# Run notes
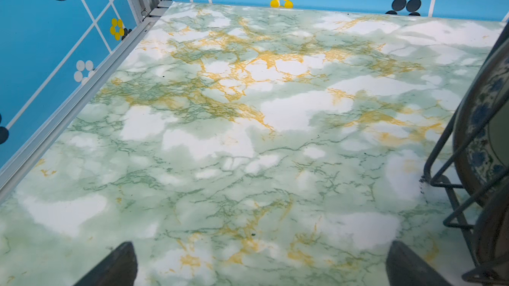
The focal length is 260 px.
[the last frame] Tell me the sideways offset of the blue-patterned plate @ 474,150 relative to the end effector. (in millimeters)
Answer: 134 mm to the right.
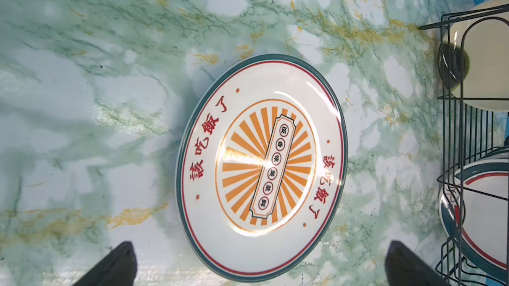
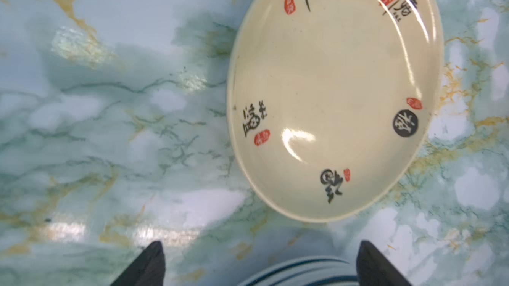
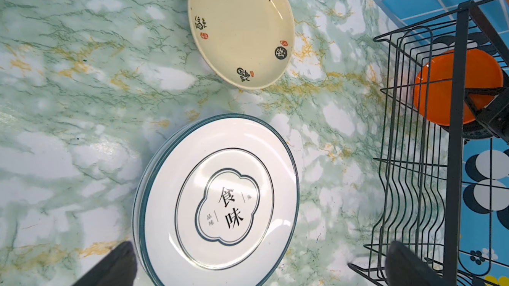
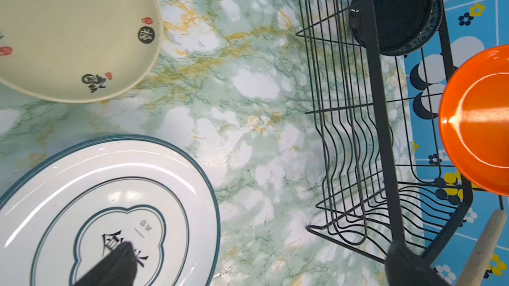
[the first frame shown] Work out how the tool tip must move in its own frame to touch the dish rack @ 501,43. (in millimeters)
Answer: Estimate: 134 mm to the right, 55 mm up and 77 mm forward.
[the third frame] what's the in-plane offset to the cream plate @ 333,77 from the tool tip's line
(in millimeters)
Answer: Move the gripper 52 mm to the right and 29 mm up.
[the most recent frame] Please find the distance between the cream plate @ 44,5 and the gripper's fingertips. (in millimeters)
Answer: That's about 268 mm.
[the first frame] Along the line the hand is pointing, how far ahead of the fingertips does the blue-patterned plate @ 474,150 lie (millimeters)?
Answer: 67 mm along the approach axis.
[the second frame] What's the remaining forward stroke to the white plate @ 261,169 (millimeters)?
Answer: Close to 119 mm.
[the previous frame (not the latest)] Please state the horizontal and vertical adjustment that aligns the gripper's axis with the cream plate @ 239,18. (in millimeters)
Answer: 19 mm to the left and 39 mm up in the gripper's own frame.
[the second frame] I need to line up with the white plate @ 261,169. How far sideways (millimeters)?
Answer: My estimate is 6 mm to the right.
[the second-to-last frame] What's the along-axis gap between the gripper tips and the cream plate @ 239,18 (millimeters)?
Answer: Estimated 277 mm.
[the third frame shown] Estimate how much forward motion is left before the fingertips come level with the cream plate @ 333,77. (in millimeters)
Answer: 100 mm in the pointing direction.
